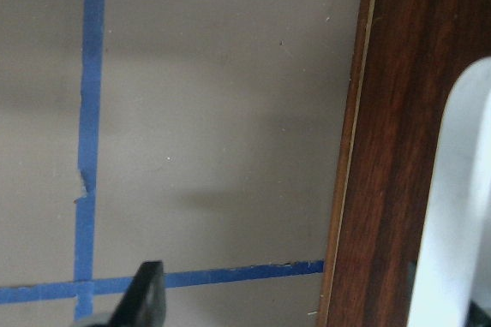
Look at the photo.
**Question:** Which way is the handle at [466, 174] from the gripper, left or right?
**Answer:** right

